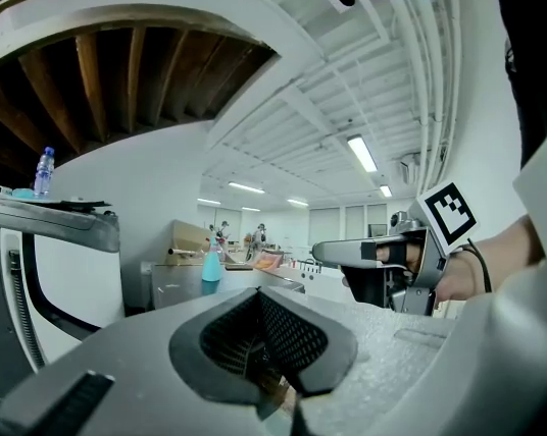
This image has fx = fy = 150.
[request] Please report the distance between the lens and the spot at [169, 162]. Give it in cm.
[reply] 147.9 centimetres.
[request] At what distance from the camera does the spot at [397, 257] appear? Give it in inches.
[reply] 5.7 inches.
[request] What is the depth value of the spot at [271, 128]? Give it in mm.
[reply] 2179 millimetres.
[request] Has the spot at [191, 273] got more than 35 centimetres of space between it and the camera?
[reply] Yes.
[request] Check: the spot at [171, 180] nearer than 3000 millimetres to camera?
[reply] Yes.
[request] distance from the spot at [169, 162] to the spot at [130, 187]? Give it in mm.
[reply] 537 millimetres.
